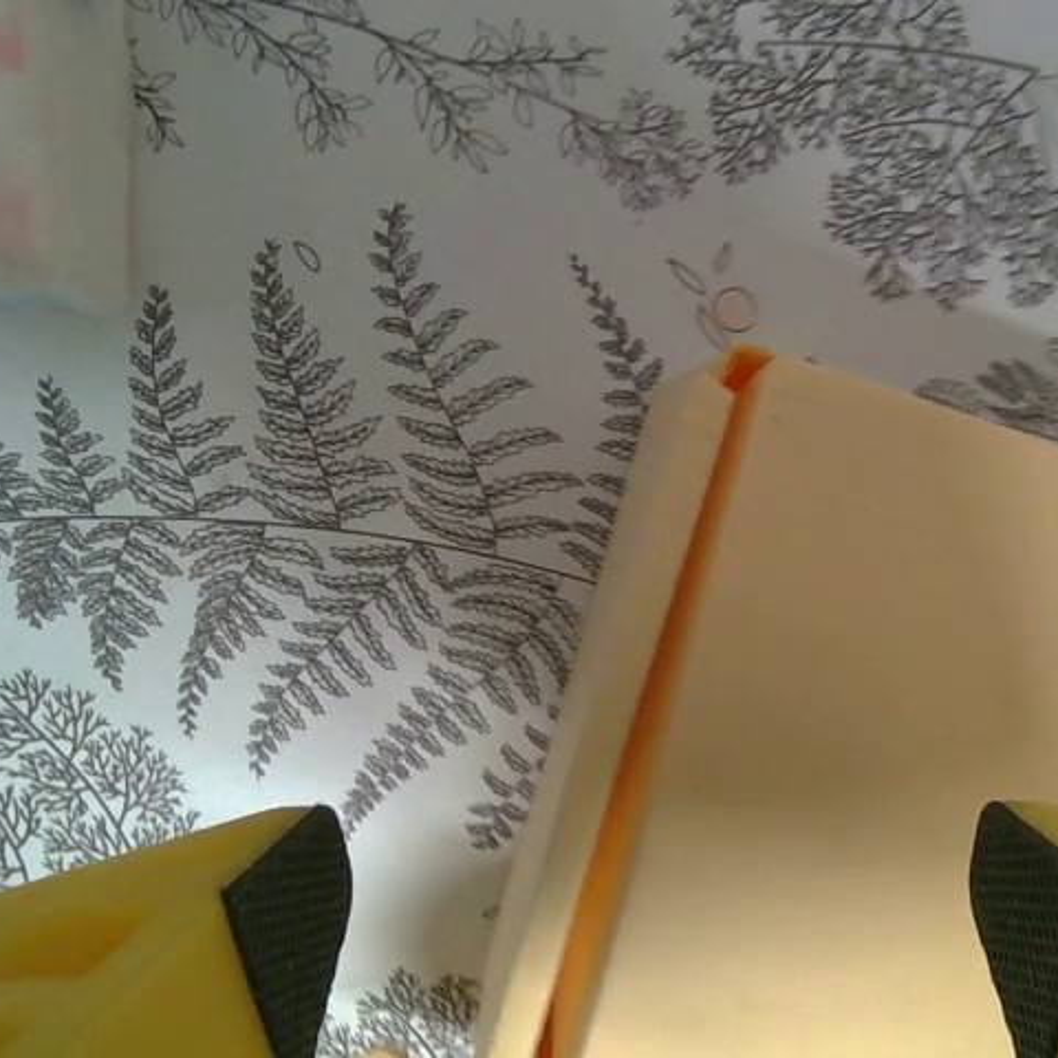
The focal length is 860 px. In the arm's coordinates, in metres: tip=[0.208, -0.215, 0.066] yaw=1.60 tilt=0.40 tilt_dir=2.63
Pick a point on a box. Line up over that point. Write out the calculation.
Box: pixel (988, 640)
Spot straight below the gripper: (629, 782)
Gap right in the image ~ 0.050 m
Gap up in the image ~ 0.016 m
Image right, in the arm's axes = (cos(yaw), sin(yaw)) = (cos(1.60), sin(1.60)) = (-0.029, 1.000)
Image up, in the arm's axes = (-sin(yaw), cos(yaw)) = (-1.000, -0.029)
Move = gap right * image right + gap up * image up = 0.050 * (-0.029, 1.000) + 0.016 * (-1.000, -0.029) = (-0.017, 0.050) m
New position = tip + move = (0.208, -0.215) + (-0.017, 0.050) = (0.191, -0.165) m
Length of the move = sqrt((-0.017)**2 + 0.050**2) = 0.053 m
Already lined up (within 0.02 m)? 0.053 >= 0.02, so no
